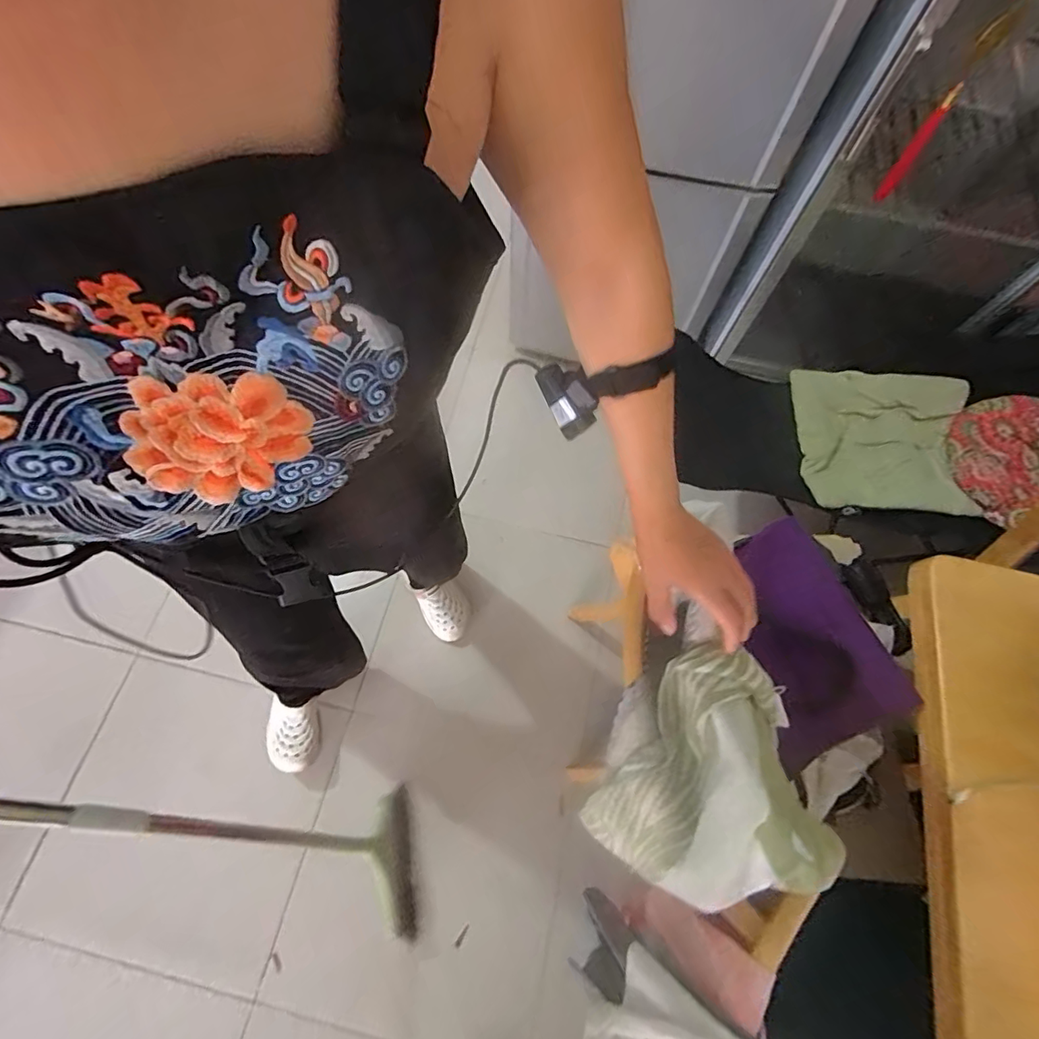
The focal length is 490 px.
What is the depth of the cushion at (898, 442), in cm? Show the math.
Edges: (790, 393), (969, 393)
Physical span ~ 42.6 cm
Span in pixels = 969 - 790 = 179 px
Distance = focal length * physical span / span in pixels = 490 * 42.6 / 179 = 116.6 cm
